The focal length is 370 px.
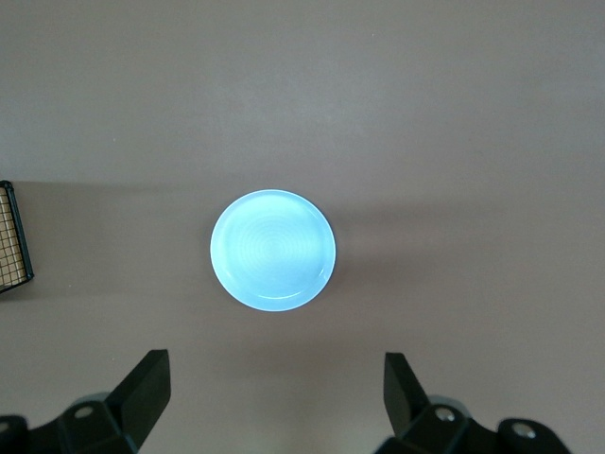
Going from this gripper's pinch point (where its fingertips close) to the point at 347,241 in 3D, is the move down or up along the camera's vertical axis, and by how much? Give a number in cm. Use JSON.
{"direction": "up", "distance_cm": 4.0}

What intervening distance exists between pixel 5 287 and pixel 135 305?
189 millimetres

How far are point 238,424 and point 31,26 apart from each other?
67.6 cm

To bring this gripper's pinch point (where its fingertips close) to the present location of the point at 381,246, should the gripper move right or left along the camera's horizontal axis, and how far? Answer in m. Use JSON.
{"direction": "right", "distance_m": 0.125}

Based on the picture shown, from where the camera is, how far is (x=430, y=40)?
0.492m

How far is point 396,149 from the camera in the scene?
52.0cm

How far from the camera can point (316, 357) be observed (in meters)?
0.583

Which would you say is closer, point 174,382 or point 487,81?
point 487,81

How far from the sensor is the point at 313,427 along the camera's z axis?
1.984ft

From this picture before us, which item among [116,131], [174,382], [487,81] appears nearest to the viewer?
[487,81]

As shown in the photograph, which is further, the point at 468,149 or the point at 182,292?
the point at 182,292

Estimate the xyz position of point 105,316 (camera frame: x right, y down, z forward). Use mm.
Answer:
(-321, 141, 585)

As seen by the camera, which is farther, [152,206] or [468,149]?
[152,206]

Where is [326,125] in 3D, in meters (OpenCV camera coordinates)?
(0.031, -0.146, 0.518)

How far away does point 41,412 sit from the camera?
621 millimetres

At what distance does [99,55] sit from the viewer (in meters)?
0.512

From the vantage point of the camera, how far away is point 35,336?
59.6 cm

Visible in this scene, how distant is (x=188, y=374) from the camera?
0.597 m

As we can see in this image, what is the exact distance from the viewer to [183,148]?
531 mm

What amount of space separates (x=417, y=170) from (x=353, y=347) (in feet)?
0.948

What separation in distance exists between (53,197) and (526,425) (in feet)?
2.111

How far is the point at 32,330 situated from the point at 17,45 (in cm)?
43.5

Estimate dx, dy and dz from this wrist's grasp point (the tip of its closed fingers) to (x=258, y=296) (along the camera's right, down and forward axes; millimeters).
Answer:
(-60, 44, 396)

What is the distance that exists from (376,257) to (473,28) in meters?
0.340

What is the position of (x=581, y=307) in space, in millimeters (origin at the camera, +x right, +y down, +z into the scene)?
(421, 121, 551)

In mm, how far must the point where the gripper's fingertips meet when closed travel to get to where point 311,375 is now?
461

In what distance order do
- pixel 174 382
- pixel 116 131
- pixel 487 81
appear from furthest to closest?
pixel 174 382 > pixel 116 131 > pixel 487 81
